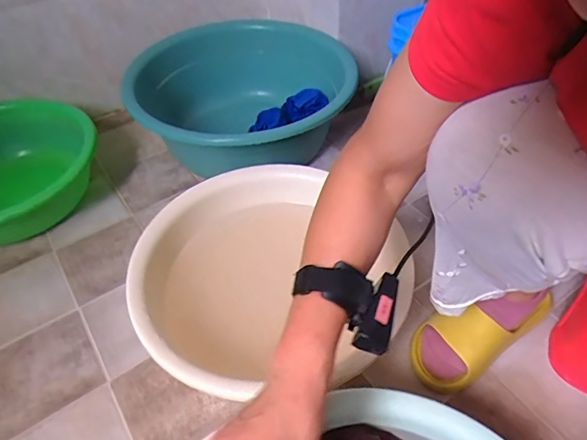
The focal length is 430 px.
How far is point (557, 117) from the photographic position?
251 millimetres

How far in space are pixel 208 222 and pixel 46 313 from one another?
11.77 inches

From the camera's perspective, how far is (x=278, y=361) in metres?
0.347

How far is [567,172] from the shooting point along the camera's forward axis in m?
0.253

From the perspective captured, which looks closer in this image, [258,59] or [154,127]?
[154,127]

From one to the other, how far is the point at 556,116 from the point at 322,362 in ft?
0.752

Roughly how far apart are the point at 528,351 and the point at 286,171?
1.524ft

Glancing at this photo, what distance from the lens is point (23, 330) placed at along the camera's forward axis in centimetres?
68.0

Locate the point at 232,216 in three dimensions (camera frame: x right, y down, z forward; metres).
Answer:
(-0.103, -0.005, 0.730)

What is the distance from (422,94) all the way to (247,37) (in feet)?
2.683

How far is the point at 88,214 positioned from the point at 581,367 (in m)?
0.858

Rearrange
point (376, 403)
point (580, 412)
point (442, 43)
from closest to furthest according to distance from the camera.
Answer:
point (442, 43) < point (376, 403) < point (580, 412)

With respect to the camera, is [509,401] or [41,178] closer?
[509,401]

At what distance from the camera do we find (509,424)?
0.565 meters

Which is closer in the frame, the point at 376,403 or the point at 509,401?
the point at 376,403

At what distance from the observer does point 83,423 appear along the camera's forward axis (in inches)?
23.06

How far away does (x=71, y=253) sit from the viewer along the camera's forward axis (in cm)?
79.1

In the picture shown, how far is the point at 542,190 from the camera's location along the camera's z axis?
260mm

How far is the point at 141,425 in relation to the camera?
0.582 metres

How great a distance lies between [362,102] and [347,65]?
16.3cm

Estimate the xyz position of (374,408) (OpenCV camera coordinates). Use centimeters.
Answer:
(8.8, 20.5, 46.8)

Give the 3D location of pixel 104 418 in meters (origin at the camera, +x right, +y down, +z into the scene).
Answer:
(-0.257, 0.271, 0.589)

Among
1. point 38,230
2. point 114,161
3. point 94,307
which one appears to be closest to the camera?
point 94,307
